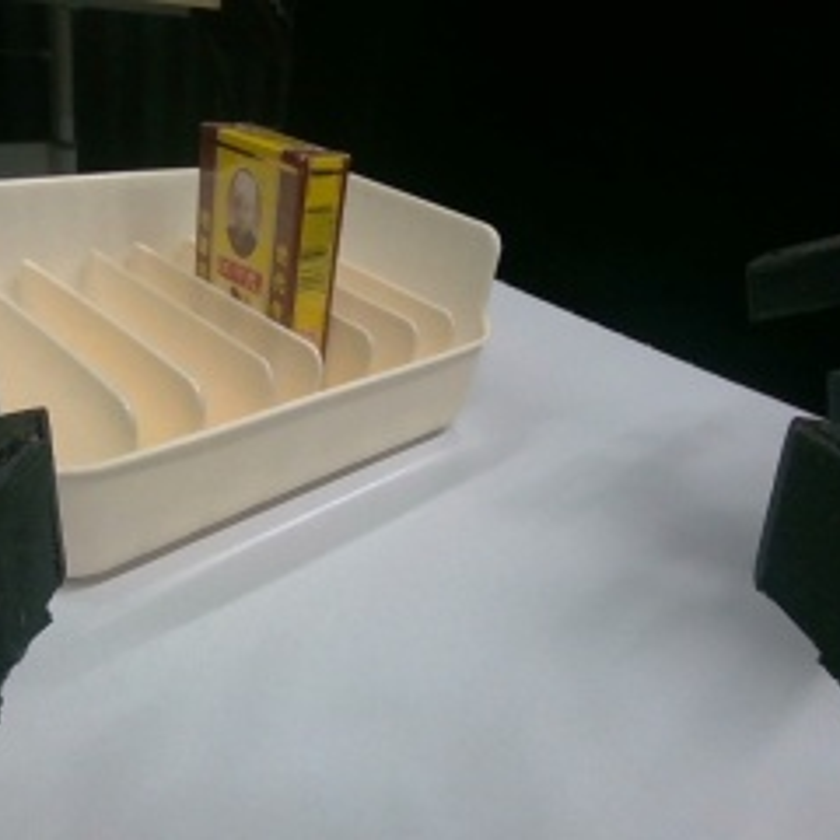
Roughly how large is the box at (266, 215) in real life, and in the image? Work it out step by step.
Physical size ≈ 6.5 cm
Edges: (254, 307), (277, 133)
Apparent size = sqrt((277 - 254)^2 + (307 - 133)^2) = 176 px
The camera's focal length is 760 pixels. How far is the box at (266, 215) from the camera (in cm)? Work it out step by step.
Depth = focal length * physical size / apparent size = 760 * 6.5 / 176 = 28.1 cm
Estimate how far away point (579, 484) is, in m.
0.342
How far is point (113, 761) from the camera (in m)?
0.194
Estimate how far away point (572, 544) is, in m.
0.302
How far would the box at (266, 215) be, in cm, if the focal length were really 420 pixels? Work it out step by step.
Depth = focal length * physical size / apparent size = 420 * 6.5 / 176 = 15.5 cm
